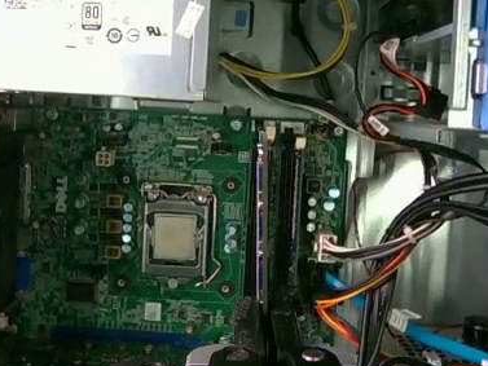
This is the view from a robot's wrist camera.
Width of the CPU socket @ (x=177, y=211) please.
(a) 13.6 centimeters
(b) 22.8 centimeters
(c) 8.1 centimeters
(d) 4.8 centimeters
d
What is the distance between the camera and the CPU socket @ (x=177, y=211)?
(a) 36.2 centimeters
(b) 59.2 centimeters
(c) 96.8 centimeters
a
